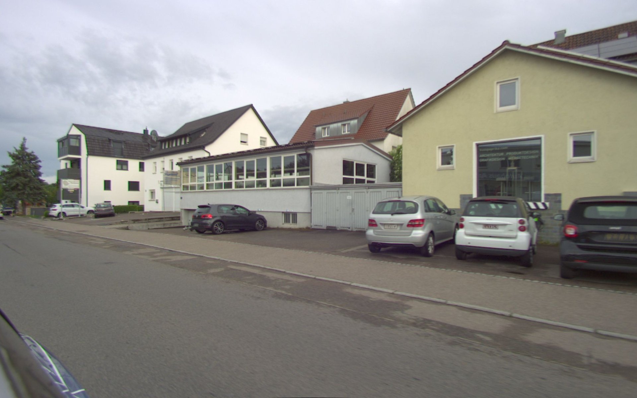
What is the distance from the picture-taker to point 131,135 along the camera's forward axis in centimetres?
5307

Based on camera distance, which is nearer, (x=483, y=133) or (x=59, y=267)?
(x=59, y=267)

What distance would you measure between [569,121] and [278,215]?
13613 mm

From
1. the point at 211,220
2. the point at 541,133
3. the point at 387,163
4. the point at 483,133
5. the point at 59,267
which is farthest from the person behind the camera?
the point at 387,163

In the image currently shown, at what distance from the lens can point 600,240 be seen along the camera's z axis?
19.4 ft

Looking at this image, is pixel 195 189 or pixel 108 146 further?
pixel 108 146

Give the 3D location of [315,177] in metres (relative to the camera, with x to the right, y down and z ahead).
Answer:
(0.11, -1.00, 17.26)

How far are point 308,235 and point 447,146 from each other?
699 cm

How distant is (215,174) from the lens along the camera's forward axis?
28739mm

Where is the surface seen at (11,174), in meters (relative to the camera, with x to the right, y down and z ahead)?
(-49.26, -3.67, 53.96)

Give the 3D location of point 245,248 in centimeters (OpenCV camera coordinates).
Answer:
(-234, 170, 1133)

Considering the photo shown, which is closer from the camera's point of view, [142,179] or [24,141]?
[142,179]

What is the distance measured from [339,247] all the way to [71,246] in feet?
36.1

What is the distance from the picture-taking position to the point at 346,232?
15.4 m

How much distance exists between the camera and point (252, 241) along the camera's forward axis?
43.7 ft

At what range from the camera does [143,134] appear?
53214mm

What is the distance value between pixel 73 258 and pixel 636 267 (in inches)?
538

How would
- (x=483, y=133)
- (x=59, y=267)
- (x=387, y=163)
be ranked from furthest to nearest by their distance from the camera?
1. (x=387, y=163)
2. (x=483, y=133)
3. (x=59, y=267)

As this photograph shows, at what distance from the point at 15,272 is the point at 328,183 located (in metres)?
13.2

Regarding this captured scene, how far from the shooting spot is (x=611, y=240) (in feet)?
19.1

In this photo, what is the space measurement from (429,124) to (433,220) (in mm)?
5747

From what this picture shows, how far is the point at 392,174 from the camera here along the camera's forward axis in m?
23.4

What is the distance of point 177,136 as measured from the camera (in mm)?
39735
